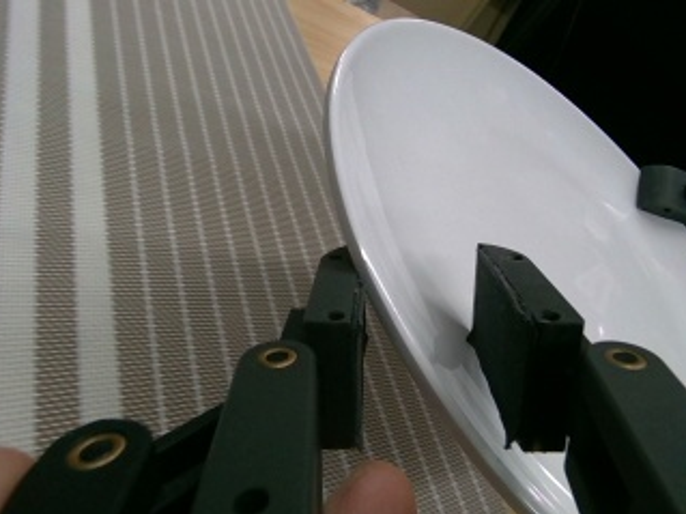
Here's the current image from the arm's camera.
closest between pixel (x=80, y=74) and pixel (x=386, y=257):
Pixel (x=386, y=257).
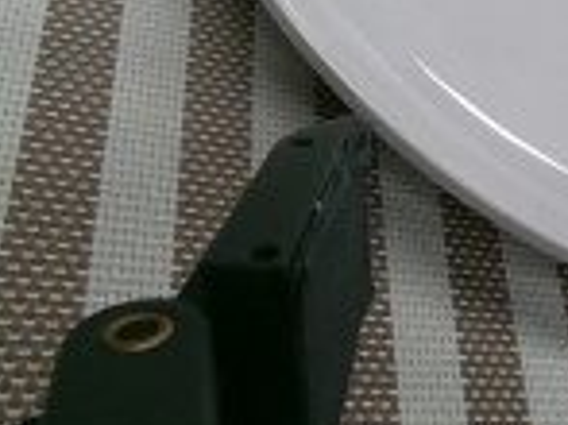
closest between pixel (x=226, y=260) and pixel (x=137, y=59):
Pixel (x=226, y=260).
